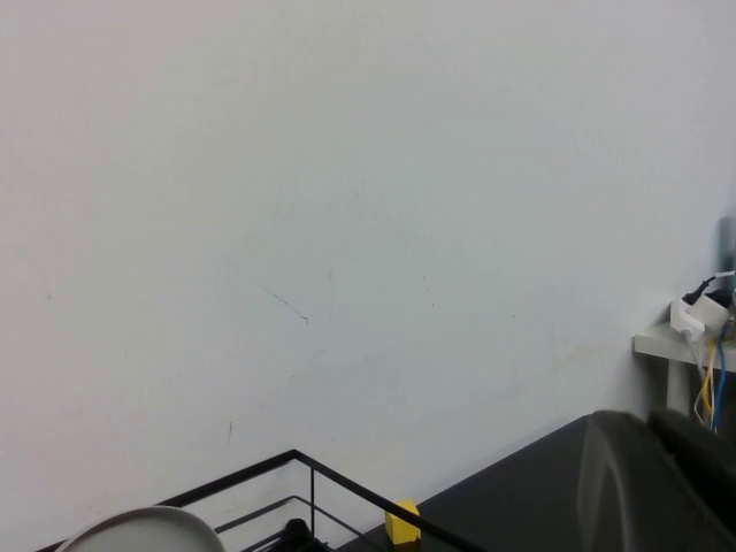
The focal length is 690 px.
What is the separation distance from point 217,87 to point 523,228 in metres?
0.522

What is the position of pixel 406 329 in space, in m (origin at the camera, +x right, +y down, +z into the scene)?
(0.056, 0.058, 0.918)

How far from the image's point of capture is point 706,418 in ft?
4.020

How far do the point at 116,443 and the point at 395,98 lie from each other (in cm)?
49.7

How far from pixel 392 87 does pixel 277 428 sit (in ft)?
1.400

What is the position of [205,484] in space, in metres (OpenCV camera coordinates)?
(-0.173, 0.217, 0.762)

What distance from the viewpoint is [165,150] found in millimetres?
672

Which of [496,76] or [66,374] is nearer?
[66,374]

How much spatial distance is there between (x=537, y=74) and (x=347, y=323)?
0.457m

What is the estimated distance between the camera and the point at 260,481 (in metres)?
0.813

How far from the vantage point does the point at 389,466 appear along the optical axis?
93.6 cm

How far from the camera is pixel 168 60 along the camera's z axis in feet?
2.172

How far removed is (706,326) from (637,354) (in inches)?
5.22

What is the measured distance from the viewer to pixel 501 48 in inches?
36.88

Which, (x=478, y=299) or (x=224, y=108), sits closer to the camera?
(x=224, y=108)

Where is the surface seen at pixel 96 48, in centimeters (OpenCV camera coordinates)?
(-23.8, -21.1, 62.1)

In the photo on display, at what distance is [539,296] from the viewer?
108.9 centimetres

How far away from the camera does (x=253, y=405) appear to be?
787 millimetres

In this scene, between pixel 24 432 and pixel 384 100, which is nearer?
pixel 24 432

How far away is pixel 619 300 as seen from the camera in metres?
1.224

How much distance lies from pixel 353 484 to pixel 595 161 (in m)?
0.659

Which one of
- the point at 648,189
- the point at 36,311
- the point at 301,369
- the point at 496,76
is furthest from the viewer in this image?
the point at 648,189

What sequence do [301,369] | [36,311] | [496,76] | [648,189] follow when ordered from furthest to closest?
[648,189] → [496,76] → [301,369] → [36,311]
